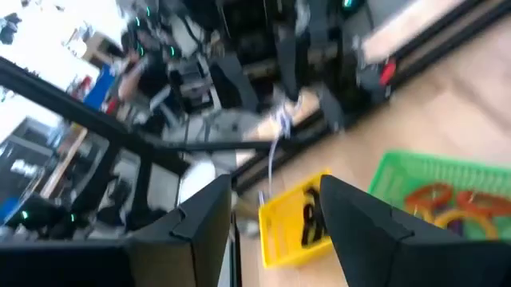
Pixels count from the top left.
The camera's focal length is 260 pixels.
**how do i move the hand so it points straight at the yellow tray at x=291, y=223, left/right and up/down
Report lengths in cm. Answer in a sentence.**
Correction is 5.5 cm to the right and 24.4 cm down.

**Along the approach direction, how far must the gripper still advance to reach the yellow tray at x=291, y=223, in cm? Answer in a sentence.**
I'd say 28.6 cm.

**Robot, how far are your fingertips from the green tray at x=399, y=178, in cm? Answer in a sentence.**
The gap is 31.4 cm.

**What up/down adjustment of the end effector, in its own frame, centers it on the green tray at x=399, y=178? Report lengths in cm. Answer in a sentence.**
The up/down move of the end effector in its own frame that lines it up with the green tray at x=399, y=178 is 11.7 cm down.

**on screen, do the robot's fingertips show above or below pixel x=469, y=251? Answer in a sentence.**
The robot's fingertips appear above pixel x=469, y=251 in the camera image.

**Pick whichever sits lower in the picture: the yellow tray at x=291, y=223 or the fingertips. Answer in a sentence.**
In the picture, the yellow tray at x=291, y=223 appears lower than the fingertips.

